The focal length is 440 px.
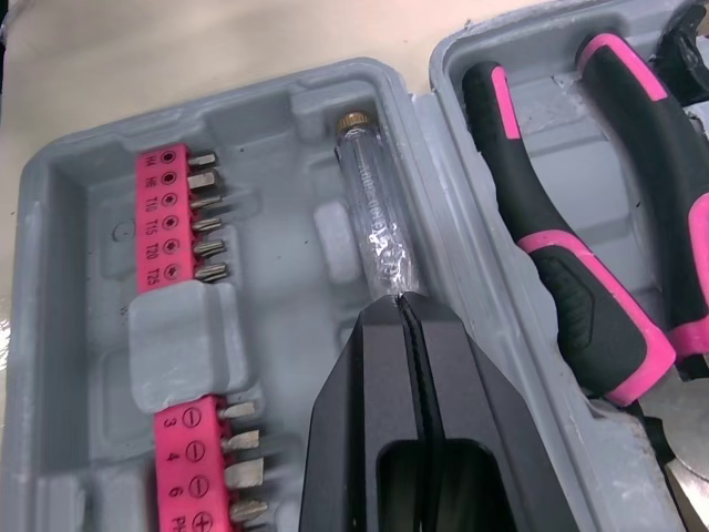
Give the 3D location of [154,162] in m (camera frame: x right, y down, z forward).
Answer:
(-0.062, -0.032, 0.134)

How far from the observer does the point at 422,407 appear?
0.06 meters

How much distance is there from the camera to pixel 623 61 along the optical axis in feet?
0.40

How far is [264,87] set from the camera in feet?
0.44

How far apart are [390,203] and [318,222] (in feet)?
0.07

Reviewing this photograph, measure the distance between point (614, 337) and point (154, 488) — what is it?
4.51 inches

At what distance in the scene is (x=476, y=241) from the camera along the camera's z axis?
110 millimetres

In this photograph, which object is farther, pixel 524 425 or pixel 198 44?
pixel 198 44

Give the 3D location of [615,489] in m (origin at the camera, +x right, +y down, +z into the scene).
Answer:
(0.055, 0.047, 0.090)

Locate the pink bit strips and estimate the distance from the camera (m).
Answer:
(178,223), 0.125 m

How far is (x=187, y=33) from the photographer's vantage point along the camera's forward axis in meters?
0.18

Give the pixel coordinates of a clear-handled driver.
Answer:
[371,211]

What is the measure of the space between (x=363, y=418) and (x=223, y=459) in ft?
0.20

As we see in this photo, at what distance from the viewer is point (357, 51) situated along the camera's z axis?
160mm

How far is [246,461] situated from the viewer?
4.08 inches

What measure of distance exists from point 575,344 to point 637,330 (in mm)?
13

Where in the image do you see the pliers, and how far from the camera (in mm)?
(554,255), 107 mm

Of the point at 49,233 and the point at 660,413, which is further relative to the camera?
the point at 49,233

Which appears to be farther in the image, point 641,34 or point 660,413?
point 641,34

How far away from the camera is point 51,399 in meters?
0.11
